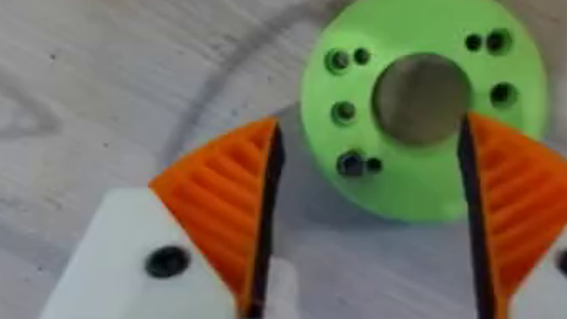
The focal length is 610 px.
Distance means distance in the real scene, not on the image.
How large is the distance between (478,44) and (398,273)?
0.325ft

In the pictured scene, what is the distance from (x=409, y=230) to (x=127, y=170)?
0.118 meters

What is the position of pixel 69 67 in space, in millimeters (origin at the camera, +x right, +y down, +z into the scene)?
(-86, -38, 256)

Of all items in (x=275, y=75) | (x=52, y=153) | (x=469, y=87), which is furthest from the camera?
(x=52, y=153)

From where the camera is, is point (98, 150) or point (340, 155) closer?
point (340, 155)

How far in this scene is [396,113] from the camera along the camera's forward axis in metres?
0.234

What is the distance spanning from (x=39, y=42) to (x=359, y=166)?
0.458ft

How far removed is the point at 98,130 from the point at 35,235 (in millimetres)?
54

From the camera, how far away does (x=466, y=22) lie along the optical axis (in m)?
0.206

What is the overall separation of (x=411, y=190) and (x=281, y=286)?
0.238ft

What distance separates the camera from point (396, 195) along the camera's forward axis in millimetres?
225

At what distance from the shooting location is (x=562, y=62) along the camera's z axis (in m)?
0.221

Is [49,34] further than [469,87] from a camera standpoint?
Yes

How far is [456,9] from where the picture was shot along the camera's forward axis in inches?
8.11

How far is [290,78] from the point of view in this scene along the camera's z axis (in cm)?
24.1

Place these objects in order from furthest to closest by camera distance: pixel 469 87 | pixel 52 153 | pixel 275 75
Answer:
pixel 52 153 → pixel 275 75 → pixel 469 87

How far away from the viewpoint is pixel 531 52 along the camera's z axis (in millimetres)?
205

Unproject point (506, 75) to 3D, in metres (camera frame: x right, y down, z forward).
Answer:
(0.079, -0.030, 0.207)

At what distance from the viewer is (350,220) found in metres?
0.249

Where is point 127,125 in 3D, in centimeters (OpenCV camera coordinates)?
(-6.3, -1.4, 25.7)

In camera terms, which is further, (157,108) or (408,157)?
(157,108)

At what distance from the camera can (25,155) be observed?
26.7cm
